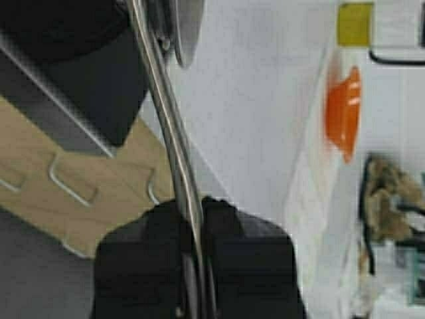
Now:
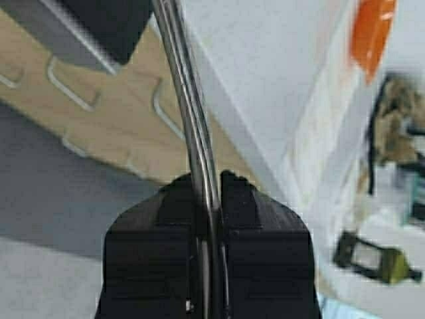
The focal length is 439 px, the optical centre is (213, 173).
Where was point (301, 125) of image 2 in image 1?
[288, 203]
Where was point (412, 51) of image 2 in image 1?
[388, 133]
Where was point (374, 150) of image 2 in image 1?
[369, 229]
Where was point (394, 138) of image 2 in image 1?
[386, 216]
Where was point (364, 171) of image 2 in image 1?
[363, 251]
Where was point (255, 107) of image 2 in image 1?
[240, 186]
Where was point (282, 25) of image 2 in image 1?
[257, 112]
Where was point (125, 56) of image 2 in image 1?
[120, 141]
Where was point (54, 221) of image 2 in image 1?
out of view
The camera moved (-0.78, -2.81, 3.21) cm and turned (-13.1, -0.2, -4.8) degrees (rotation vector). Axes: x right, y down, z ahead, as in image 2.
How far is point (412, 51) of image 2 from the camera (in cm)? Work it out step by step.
Match in image 1: (388, 133)
Lens distortion: small
Without the rotation = (388, 133) rotated by (13.1, 0.2, 4.8) degrees = (405, 44)
Disparity in x = 405 - 412 = -7 px, too small to triangulate
Depth by eye ≈ 123.5 cm
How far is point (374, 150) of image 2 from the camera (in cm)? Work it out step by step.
Match in image 1: (369, 229)
Lens distortion: small
Without the rotation = (369, 229) rotated by (13.1, 0.2, 4.8) degrees = (369, 141)
Disparity in y = 141 - 150 = -9 px, too small to triangulate
Depth by eye ≈ 132.0 cm
